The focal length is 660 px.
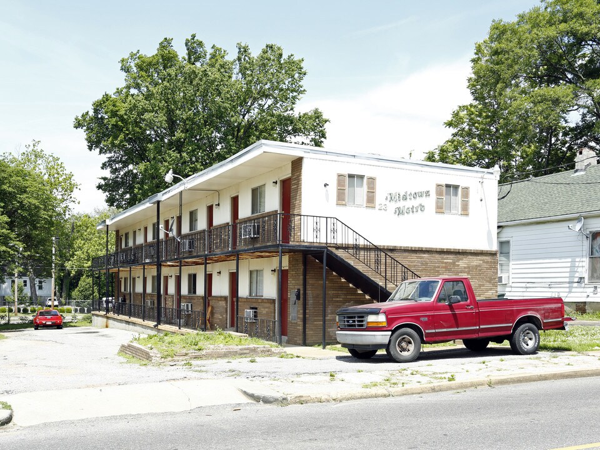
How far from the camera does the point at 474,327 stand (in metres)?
16.2

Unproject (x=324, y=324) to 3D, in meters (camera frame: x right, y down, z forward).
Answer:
(0.76, 3.06, 20.48)

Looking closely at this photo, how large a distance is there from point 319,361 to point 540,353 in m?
5.72

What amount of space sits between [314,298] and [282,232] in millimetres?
2540

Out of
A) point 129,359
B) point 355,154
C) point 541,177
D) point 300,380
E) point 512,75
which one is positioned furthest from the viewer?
point 512,75

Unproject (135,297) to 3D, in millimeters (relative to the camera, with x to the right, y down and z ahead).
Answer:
(-12521, 5488, 50431)

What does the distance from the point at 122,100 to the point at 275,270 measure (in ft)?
107

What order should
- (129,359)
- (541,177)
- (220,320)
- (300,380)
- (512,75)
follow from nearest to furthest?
1. (300,380)
2. (129,359)
3. (220,320)
4. (541,177)
5. (512,75)

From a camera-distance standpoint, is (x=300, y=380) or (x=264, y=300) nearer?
(x=300, y=380)

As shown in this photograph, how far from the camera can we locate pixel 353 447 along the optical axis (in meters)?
7.58

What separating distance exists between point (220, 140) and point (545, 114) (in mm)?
22374

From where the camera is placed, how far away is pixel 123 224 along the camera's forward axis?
51337mm

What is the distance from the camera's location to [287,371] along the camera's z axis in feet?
47.1

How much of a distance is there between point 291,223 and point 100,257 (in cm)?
3209

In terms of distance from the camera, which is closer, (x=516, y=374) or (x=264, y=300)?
(x=516, y=374)

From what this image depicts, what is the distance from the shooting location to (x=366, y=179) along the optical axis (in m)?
23.9

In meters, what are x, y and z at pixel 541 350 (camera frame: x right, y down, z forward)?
(6.46, 3.37, 17.75)

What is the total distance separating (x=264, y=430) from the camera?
28.3 ft

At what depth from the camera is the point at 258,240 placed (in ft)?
81.5

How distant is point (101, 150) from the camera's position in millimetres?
54336

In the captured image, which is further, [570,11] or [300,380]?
[570,11]

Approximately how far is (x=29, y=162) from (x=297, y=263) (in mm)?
48924

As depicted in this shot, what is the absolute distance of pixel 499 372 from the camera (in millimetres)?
13213
